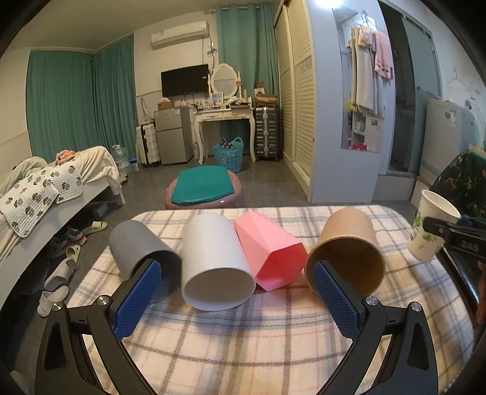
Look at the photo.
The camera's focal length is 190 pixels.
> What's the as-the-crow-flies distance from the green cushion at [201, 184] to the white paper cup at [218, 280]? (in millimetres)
456 millimetres.
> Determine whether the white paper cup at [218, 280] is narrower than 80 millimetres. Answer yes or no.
Yes.
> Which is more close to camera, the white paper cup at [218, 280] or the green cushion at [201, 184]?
The white paper cup.
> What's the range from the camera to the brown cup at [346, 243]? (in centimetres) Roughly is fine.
22 centimetres.
